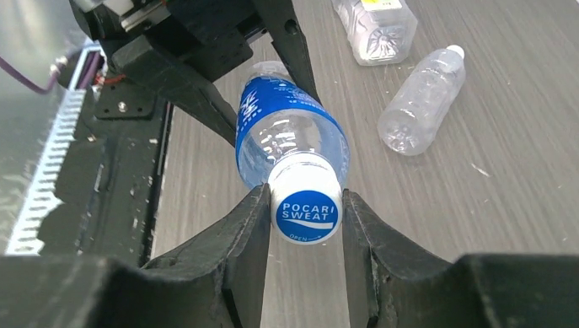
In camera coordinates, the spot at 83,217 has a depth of 0.390 m.
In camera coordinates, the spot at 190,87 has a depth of 0.214 m.
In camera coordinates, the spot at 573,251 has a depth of 0.369 m.
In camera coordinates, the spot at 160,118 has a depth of 0.465 m.
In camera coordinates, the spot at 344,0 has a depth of 0.521 m.
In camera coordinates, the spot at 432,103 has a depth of 0.399 m.
